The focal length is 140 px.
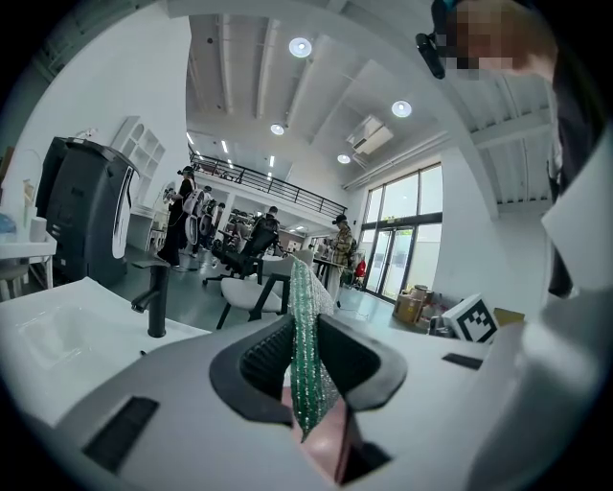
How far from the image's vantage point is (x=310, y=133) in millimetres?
4962

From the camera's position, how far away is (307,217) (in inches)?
231.01

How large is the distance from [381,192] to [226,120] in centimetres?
692.1

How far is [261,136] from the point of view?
4796mm

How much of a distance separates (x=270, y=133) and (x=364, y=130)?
11.559ft

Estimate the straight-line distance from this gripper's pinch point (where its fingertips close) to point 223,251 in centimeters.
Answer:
183.4

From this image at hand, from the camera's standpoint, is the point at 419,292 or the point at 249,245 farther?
the point at 419,292

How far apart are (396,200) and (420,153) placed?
1776mm

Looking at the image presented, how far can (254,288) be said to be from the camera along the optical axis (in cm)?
92.4

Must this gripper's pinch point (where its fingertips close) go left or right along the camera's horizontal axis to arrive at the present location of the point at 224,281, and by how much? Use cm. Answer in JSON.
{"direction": "left", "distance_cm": 52.5}

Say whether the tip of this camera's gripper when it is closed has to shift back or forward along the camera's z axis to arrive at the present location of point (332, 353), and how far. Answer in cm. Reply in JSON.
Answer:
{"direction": "back", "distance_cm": 3.1}

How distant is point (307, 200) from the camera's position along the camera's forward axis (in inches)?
235.05

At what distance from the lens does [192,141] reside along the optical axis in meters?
4.310

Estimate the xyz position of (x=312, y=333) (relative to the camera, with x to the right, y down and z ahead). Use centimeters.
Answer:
(0.6, 6.5, 9.5)

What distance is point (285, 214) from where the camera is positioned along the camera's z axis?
583.8cm

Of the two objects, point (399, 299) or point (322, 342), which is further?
point (399, 299)

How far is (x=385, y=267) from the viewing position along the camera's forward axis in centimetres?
432.8

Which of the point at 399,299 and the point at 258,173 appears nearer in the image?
the point at 399,299

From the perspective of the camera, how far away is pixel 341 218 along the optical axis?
7.927 ft

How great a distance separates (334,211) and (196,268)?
18.655 ft

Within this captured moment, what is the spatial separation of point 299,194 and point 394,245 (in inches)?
162.38

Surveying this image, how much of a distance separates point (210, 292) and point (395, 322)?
9.542 feet

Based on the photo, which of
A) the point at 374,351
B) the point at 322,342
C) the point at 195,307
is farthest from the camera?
the point at 195,307

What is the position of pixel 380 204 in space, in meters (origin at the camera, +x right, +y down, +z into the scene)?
(3.007, -1.577, 5.235)

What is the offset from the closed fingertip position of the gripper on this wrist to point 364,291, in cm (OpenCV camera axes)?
(210.8, 161.1, 467.7)

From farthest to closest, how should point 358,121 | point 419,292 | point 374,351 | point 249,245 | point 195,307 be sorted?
1. point 358,121
2. point 419,292
3. point 249,245
4. point 195,307
5. point 374,351

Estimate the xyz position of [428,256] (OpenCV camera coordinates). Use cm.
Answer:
(315.1, 31.0, 300.9)
